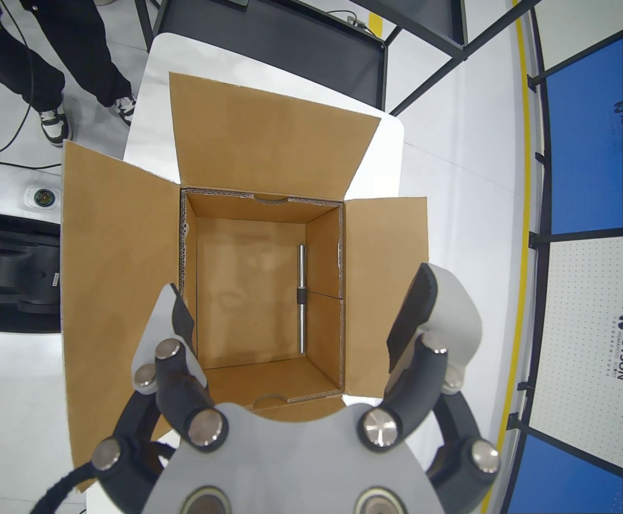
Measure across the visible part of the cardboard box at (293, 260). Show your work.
Actual size ≈ 41.8 cm
Edges: (61, 272), (427, 254)
Size in the image = sqrt((427 - 61)^2 + (272 - 254)^2) = 366 px
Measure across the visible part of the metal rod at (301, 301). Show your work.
Actual size ≈ 22.4 cm
Edges: (301, 244), (301, 353)
Size in the image = 353 - 244 = 109 px
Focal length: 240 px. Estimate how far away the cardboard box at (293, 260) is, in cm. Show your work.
Depth = focal length * actual size / size in the image = 240 * 41.8 / 366 = 27.4 cm
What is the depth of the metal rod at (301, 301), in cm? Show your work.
Depth = focal length * actual size / size in the image = 240 * 22.4 / 109 = 49.3 cm
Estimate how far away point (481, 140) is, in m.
1.596
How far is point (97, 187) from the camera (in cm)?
20.8
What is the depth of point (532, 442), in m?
1.546
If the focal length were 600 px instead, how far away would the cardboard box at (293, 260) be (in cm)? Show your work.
Depth = focal length * actual size / size in the image = 600 * 41.8 / 366 = 68.5 cm
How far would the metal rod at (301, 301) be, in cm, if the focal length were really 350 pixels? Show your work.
Depth = focal length * actual size / size in the image = 350 * 22.4 / 109 = 71.9 cm
